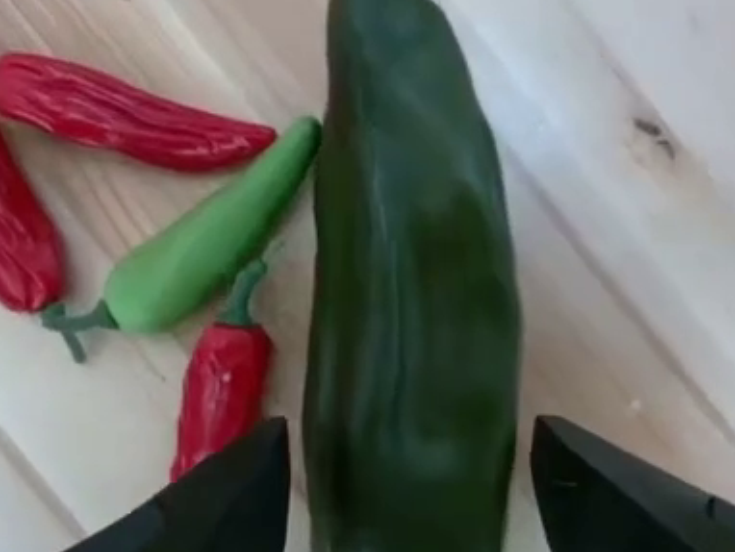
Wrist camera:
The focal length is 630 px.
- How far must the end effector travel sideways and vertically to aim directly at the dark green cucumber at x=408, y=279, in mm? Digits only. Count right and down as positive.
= (-3, -31)
